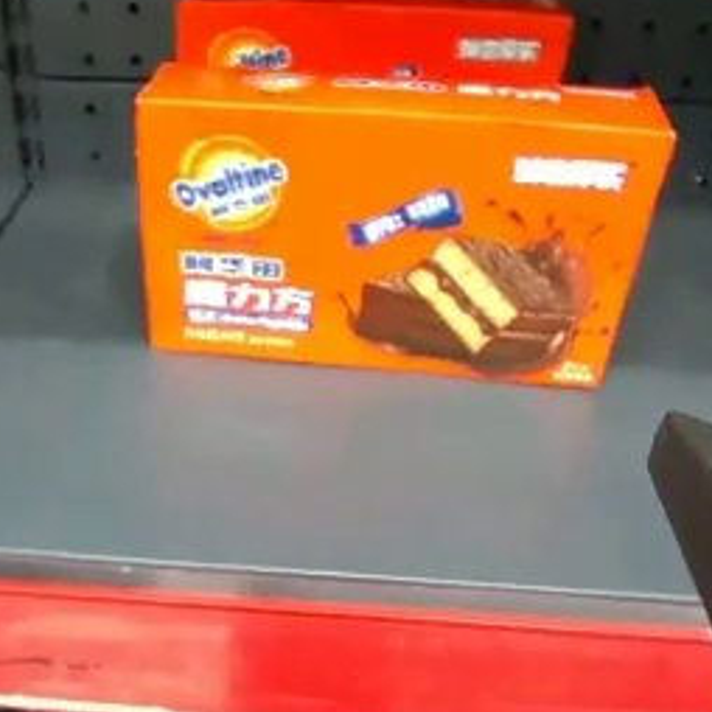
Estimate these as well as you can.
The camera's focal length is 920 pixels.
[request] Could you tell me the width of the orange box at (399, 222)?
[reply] 0.102 metres
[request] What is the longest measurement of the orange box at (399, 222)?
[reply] 0.176 metres
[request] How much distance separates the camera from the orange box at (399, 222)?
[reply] 0.319 metres
